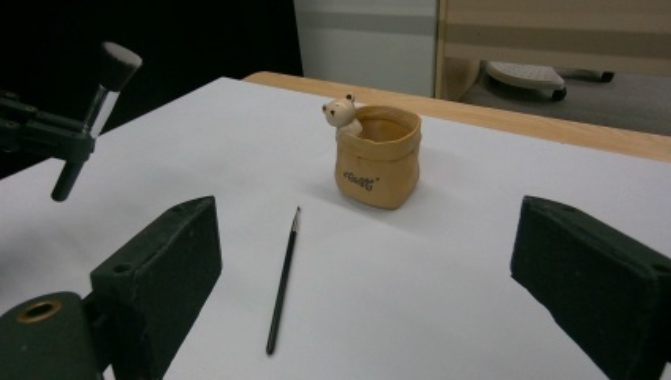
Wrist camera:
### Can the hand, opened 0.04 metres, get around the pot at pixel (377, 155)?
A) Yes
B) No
B) No

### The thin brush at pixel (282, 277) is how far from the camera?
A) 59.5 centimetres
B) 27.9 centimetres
B) 27.9 centimetres

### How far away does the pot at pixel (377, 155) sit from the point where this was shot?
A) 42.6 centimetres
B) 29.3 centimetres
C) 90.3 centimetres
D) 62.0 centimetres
B) 29.3 centimetres

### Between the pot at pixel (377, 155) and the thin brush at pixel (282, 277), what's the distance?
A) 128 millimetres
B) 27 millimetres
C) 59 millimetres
A) 128 millimetres

